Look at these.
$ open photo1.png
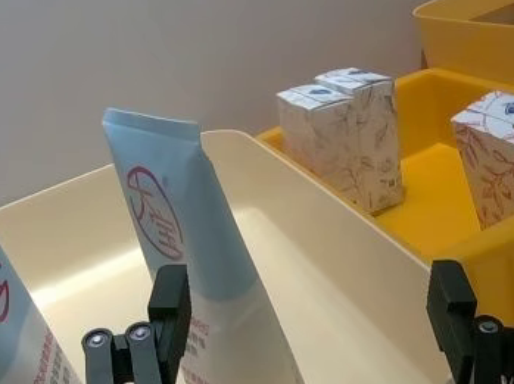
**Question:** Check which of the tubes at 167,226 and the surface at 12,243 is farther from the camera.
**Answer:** the surface at 12,243

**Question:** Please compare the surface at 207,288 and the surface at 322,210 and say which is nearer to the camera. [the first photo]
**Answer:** the surface at 207,288

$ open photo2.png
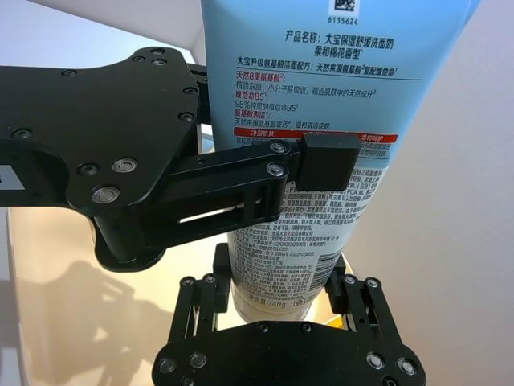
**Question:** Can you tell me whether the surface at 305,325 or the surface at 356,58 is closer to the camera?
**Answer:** the surface at 356,58

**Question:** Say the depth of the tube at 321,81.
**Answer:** 8.0 cm

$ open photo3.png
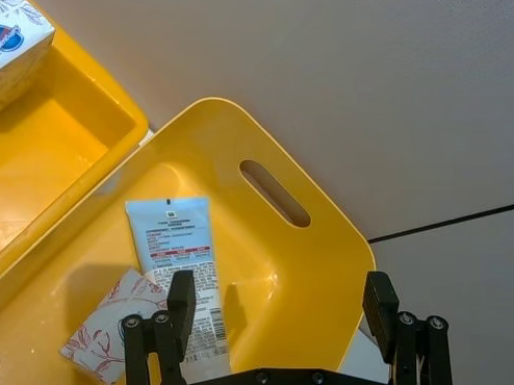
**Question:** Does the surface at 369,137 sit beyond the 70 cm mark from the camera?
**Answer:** no

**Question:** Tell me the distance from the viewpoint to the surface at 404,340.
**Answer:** 14.2 cm

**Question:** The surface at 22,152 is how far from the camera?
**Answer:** 32.3 cm

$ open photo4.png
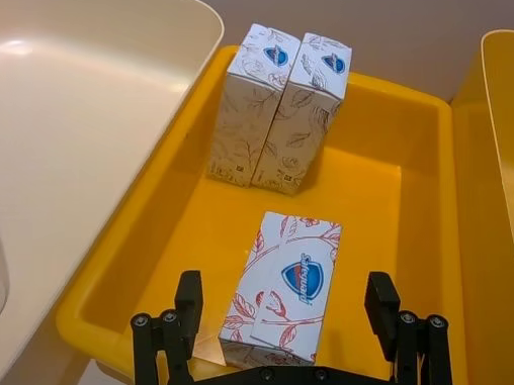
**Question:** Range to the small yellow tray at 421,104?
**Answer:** 29.6 cm

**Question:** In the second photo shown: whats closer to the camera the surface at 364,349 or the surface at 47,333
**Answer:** the surface at 364,349

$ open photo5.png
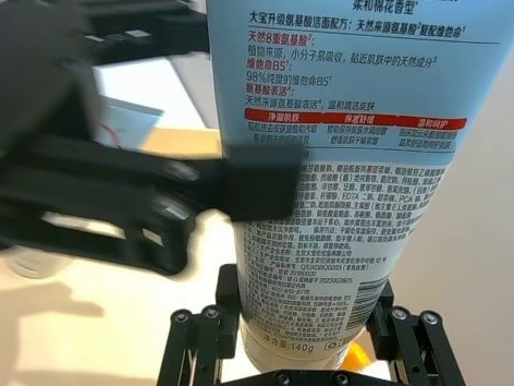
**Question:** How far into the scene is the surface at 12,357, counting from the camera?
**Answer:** 29.8 cm

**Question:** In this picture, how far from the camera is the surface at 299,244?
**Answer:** 11.5 cm

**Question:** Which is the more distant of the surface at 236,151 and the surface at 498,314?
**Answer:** the surface at 498,314

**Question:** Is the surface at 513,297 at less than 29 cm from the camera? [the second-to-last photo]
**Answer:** yes

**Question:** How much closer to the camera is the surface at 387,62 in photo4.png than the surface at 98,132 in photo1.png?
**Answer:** 13.2 cm

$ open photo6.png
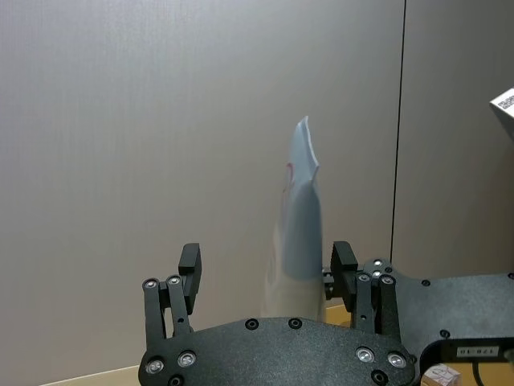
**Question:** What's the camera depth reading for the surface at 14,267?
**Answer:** 33.9 cm

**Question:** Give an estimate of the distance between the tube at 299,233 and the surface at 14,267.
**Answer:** 34.1 cm

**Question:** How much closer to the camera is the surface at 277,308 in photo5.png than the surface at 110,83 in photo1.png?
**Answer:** 31.3 cm

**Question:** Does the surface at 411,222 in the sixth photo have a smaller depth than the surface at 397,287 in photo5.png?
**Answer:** no

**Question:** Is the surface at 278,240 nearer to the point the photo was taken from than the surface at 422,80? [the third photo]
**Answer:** no

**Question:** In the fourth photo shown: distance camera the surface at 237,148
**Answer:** 27.7 cm

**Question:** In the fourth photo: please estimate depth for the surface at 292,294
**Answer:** 14.8 cm

